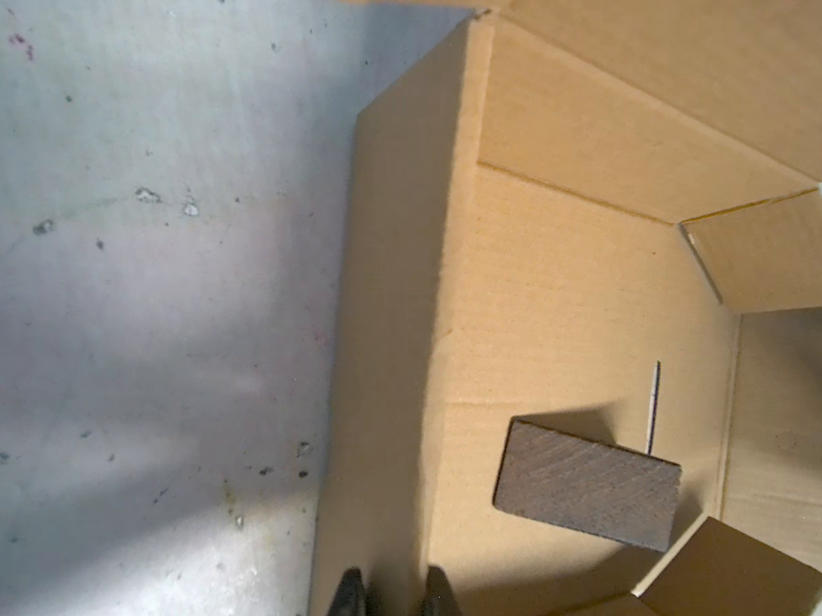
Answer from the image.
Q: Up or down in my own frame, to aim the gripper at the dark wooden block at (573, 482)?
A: down
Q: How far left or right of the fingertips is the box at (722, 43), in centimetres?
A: right by 5.8 centimetres
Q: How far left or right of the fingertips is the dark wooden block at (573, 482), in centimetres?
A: right by 6.4 centimetres
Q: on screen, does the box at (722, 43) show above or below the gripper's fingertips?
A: above
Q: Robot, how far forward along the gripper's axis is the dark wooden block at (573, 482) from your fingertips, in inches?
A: 2.2 inches
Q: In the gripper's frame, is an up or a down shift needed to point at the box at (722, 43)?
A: up
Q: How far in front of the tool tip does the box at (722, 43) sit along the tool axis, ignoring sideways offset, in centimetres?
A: 2.8 centimetres
